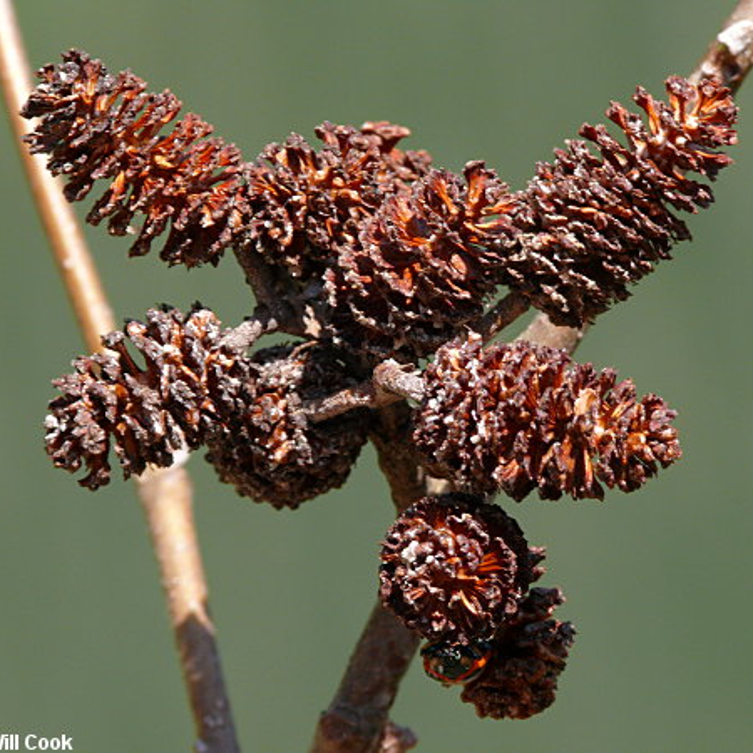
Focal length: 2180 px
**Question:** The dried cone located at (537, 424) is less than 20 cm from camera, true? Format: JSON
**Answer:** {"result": true}

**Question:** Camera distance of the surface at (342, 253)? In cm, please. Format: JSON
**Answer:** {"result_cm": 13.3}

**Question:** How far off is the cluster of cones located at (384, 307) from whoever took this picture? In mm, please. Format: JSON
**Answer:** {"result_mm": 132}

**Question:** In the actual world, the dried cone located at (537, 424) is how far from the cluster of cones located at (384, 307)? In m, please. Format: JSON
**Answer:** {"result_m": 0.015}

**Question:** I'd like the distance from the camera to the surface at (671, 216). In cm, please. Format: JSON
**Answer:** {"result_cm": 13.0}

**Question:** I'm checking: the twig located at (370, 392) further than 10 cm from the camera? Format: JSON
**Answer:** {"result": true}

